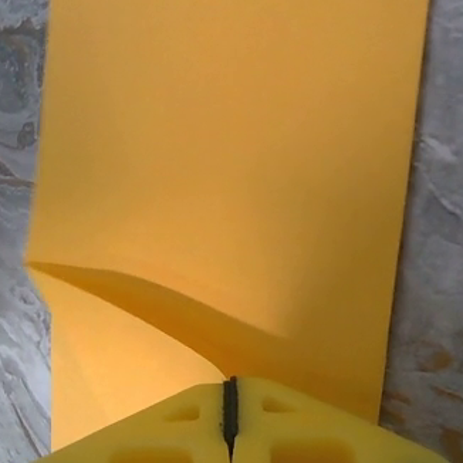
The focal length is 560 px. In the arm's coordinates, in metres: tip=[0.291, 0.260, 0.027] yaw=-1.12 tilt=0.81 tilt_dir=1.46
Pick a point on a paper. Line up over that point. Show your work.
Paper: at (236, 71)
Where the gripper would land: (270, 389)
Offset right in the image ≈ -0.006 m
Offset up in the image ≈ 0.059 m
Image right, in the arm's axes = (cos(yaw), sin(yaw)) = (cos(-1.12), sin(-1.12)) = (0.436, -0.900)
Image up, in the arm's axes = (-sin(yaw), cos(yaw)) = (0.900, 0.436)
Move = offset right · image right + offset up · image up = -0.006 · (0.436, -0.900) + 0.059 · (0.900, 0.436) = (0.050, 0.031) m
New position = tip + move = (0.291, 0.260) + (0.050, 0.031) = (0.341, 0.291) m
Length of the move = √(0.050² + 0.031²) = 0.059 m
Lined up to begin with (within 0.02 m)? 0.059 ≥ 0.02, so no
